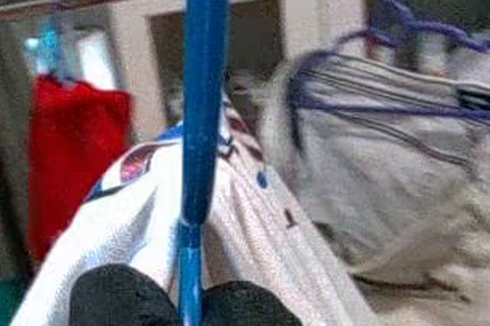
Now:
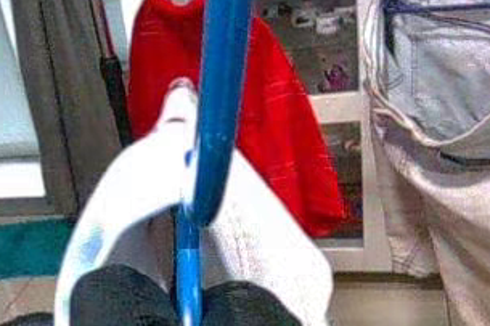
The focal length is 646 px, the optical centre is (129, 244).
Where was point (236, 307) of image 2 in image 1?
on the gripper
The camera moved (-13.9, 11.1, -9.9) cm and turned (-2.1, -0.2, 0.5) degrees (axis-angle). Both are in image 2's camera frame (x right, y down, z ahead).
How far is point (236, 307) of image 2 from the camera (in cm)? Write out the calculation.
Same point in image 1: it moves with the camera, so can't triangulate
Estimated depth ≈ 8.4 cm
